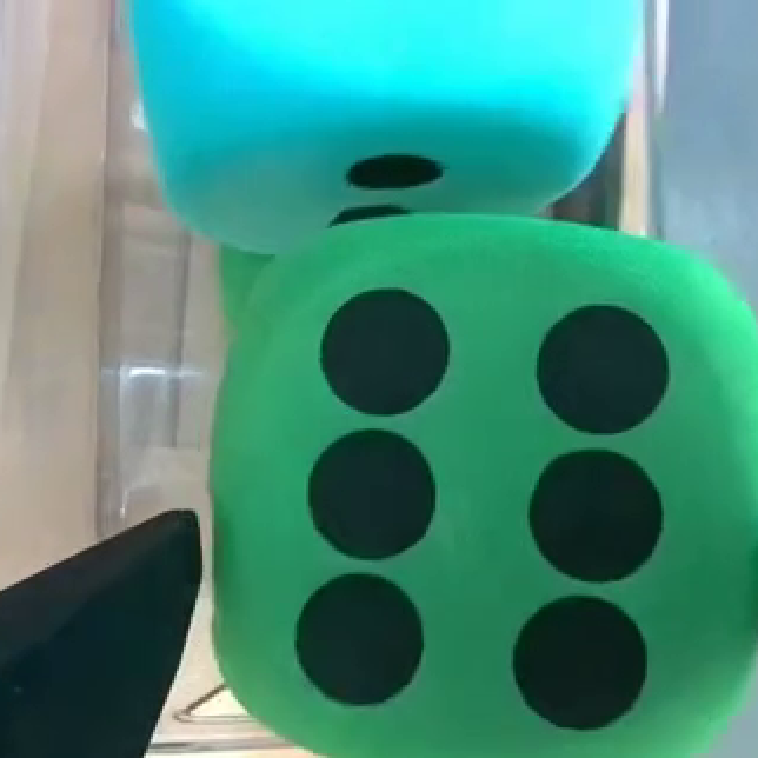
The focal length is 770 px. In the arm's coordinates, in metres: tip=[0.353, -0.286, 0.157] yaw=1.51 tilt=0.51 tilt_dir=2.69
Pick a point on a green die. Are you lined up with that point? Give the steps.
Green die: pixel (497, 439)
Going straight down, the gripper lands at: (493, 553)
Offset right in the picture ≈ -0.003 m
Offset up in the picture ≈ 0.016 m
Picture right, in the arm's axes = (cos(yaw), sin(yaw)) = (cos(1.51), sin(1.51)) = (0.061, 0.998)
Picture up, in the arm's axes = (-sin(yaw), cos(yaw)) = (-0.998, 0.061)
Move = offset right · picture right + offset up · picture up = -0.003 · (0.061, 0.998) + 0.016 · (-0.998, 0.061) = (-0.016, -0.002) m
New position = tip + move = (0.353, -0.286) + (-0.016, -0.002) = (0.337, -0.288) m
Length of the move = √((-0.016)² + (-0.002)²) = 0.016 m
Lined up (within 0.02 m)? 0.016 < 0.02, so yes
